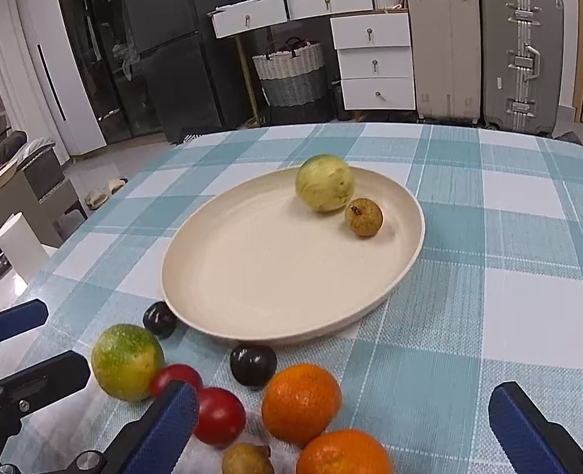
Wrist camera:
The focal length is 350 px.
**Compared with pixel column 403, row 420, is pixel column 558, row 81 farther from the camera?
(1) No
(2) Yes**
(2) Yes

**I wonder if pixel column 442, row 387 is further away from the camera than pixel column 575, row 45.
(1) Yes
(2) No**
(2) No

**Say whether pixel column 248, row 43 is located less than 1 m from the camera that shot this.
(1) No
(2) Yes**
(1) No

